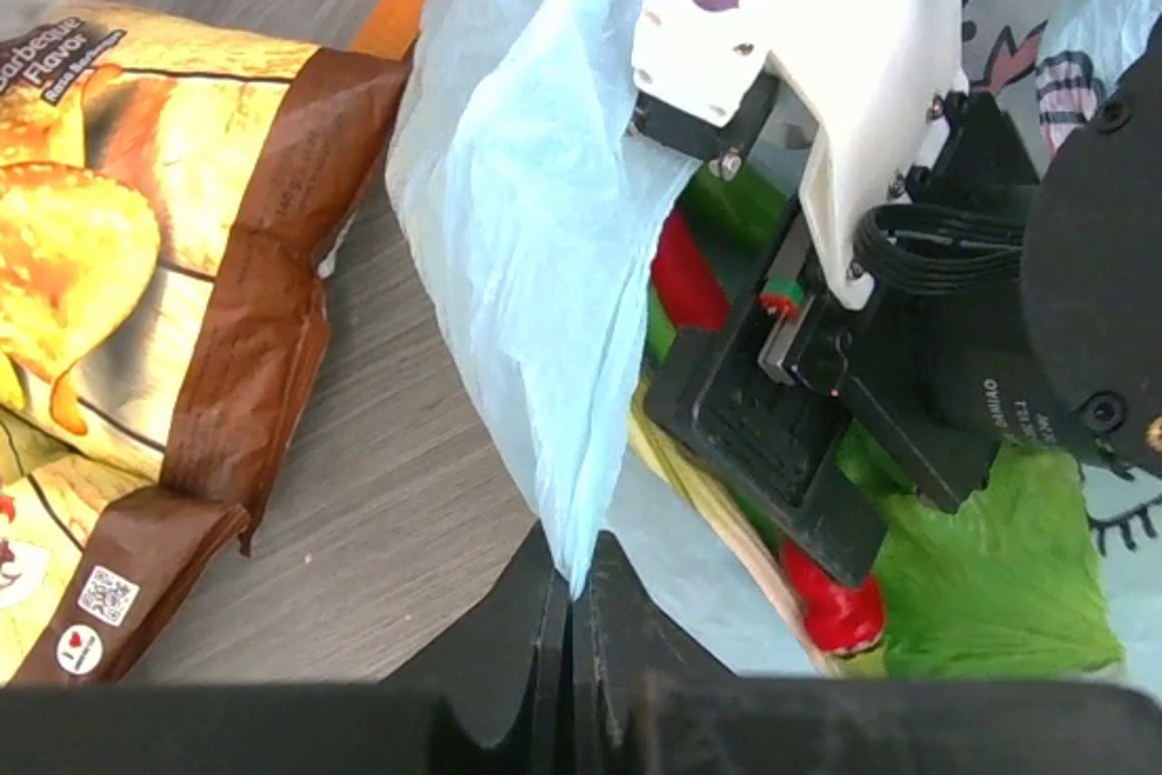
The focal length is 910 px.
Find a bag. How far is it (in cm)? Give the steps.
Position in the image: (74, 230)
Opposite edges: (13, 407), (187, 22)
Span in the image = √((187 - 13)² + (407 - 22)²) = 422 px
Physical span ≈ 13.8 cm
Depth = focal length × physical span / span in the image = 910 × 13.8 / 422 = 29.8 cm
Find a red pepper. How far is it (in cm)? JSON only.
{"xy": [843, 609], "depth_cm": 27.1}
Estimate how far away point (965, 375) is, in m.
0.191
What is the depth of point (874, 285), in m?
0.188
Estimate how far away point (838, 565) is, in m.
0.241
